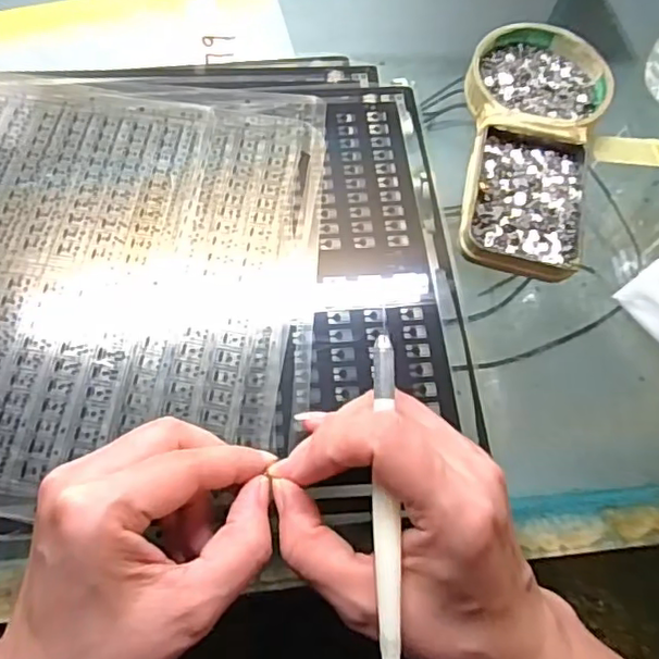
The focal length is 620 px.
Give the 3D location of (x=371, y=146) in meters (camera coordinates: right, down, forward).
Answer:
(0.025, -0.113, 0.368)

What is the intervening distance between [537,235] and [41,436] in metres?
0.275

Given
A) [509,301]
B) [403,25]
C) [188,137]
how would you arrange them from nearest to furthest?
1. [188,137]
2. [509,301]
3. [403,25]

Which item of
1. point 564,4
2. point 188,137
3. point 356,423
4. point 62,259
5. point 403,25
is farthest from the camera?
point 564,4

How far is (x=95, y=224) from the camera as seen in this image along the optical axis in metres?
0.330

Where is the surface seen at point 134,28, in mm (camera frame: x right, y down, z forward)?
(-132, -203, 384)

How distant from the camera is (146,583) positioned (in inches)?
9.07

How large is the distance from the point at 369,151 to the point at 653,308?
0.562 feet

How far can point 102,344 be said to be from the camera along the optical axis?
12.10 inches

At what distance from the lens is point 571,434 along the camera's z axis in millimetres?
506

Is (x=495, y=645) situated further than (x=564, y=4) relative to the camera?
No

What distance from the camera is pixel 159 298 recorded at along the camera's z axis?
0.319 m

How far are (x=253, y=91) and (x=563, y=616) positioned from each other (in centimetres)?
31.2

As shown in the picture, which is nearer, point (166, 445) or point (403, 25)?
point (166, 445)

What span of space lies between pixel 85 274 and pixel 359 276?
5.75 inches

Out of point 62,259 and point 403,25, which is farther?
point 403,25

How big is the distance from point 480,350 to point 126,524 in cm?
36.1

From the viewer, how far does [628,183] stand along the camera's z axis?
0.587m

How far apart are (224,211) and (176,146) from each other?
55 millimetres

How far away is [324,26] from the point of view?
67.8 cm

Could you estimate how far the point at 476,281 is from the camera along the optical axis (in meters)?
0.535

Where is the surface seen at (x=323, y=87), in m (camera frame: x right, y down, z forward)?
(-0.004, -0.156, 0.381)

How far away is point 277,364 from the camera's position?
0.314 meters
